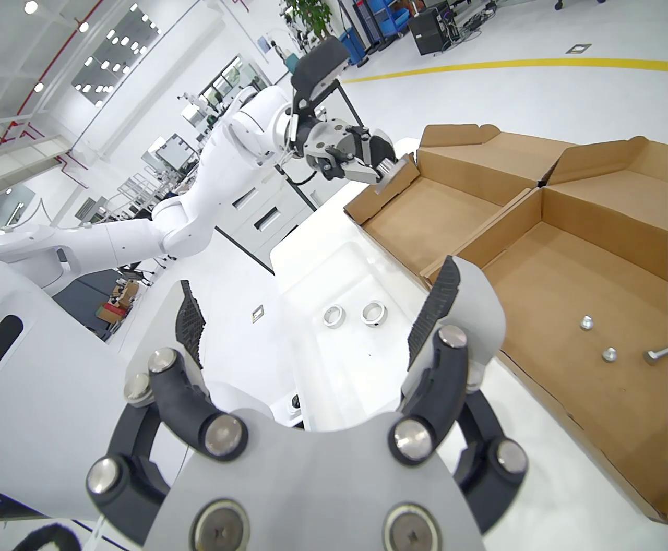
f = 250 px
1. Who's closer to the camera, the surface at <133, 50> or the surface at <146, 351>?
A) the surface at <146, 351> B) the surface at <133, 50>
A)
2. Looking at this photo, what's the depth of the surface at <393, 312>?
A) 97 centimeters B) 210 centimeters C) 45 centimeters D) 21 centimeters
C)
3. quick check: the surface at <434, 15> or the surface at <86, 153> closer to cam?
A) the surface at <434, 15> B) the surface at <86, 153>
A)
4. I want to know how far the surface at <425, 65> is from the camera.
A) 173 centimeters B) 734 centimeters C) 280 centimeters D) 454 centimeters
C)
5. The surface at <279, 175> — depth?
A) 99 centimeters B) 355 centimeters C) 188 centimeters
A)
